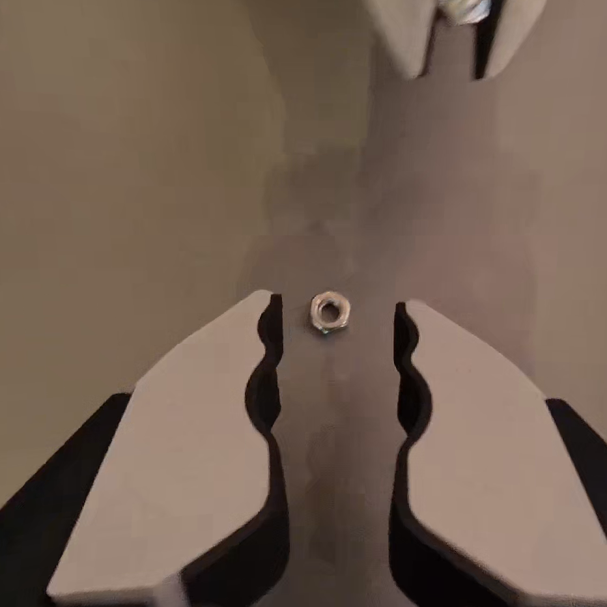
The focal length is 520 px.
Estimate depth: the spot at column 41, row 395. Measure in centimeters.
Approximately 18.3 centimeters.
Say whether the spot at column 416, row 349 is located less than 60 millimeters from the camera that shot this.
No.
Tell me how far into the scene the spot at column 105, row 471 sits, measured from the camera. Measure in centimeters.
About 7.9 centimeters.
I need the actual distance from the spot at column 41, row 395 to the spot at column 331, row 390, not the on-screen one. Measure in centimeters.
Looks like 9.9 centimeters.
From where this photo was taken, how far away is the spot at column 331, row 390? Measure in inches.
Close to 7.0 inches.
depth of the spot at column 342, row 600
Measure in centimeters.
Estimated at 15.9 centimeters.
